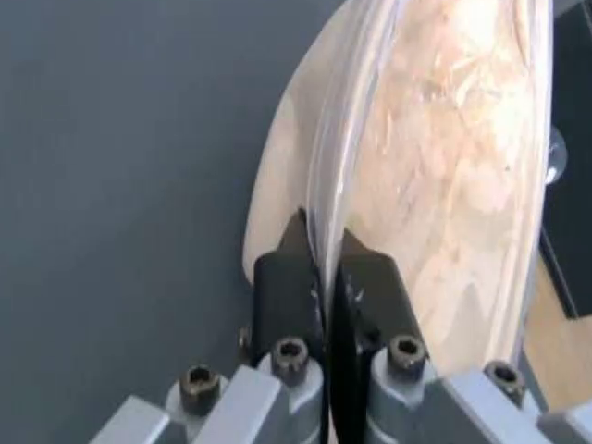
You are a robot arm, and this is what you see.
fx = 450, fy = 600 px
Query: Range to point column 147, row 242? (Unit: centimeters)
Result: About 14.7 centimetres.
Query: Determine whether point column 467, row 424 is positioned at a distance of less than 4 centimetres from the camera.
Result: No.
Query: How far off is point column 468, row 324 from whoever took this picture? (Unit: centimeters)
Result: About 18.7 centimetres.
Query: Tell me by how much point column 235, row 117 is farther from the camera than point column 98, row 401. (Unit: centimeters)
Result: About 6.4 centimetres.
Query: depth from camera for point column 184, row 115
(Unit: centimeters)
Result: About 17.0 centimetres.
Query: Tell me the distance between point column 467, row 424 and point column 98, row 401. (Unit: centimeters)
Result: About 10.0 centimetres.
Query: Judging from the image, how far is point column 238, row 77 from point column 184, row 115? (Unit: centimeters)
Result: About 3.5 centimetres.
